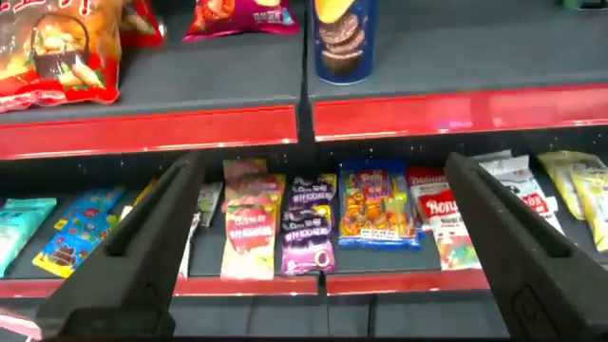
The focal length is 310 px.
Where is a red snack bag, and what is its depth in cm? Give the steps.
Location: (224, 17)
Edges: (194, 20), (290, 13)
Size in pixels = sqrt((290 - 194)^2 + (20 - 13)^2) = 96 px
Real size ≈ 13.9 cm
Distance = focal length * real size / size in pixels = 310 * 13.9 / 96 = 44.9 cm
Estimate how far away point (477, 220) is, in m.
0.102
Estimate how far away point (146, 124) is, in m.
0.329
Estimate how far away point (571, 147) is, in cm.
78.2
